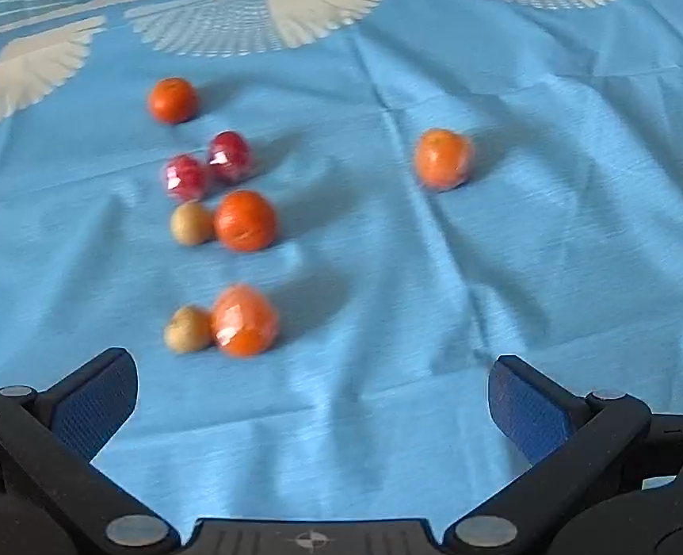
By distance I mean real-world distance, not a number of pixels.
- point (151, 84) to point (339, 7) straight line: 192 millimetres
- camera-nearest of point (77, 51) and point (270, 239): Point (270, 239)
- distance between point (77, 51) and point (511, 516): 587 millimetres
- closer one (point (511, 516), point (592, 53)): Point (511, 516)
